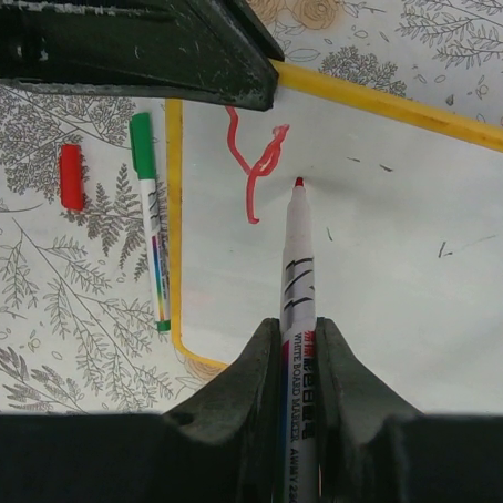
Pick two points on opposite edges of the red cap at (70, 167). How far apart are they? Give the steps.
True span ≈ 4.2 cm
Edges: (69, 144), (72, 209)
Span in the image = √((72 − 69)² + (209 − 144)²) = 65 px
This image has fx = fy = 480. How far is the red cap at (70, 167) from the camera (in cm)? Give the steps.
Depth = focal length × true span / span in the image = 480 × 4.2 / 65 = 31.0 cm
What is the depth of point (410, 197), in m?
0.175
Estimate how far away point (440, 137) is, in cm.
15.3
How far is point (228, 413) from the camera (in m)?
0.077
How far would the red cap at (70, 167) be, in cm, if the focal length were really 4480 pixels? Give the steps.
Depth = focal length × true span / span in the image = 4480 × 4.2 / 65 = 289.5 cm
